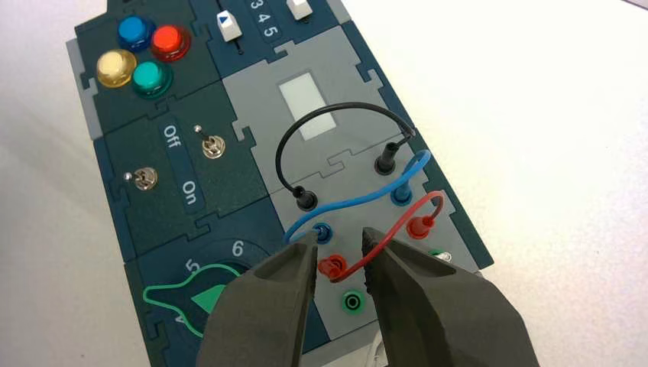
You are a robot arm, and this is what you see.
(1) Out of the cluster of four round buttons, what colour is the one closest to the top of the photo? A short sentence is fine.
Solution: The topmost round button is blue.
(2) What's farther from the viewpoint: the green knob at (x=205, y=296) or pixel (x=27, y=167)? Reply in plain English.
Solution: I'd go with pixel (x=27, y=167).
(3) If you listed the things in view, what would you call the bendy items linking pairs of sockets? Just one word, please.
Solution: Wires
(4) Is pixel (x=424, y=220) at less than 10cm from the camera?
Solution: No.
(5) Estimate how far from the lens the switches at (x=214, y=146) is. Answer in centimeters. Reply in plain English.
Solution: Approximately 22.3cm.
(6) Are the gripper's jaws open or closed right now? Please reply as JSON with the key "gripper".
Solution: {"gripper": "open"}
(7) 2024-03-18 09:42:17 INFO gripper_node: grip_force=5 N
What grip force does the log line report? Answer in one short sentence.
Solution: The log line reports a grip force of 5 N.
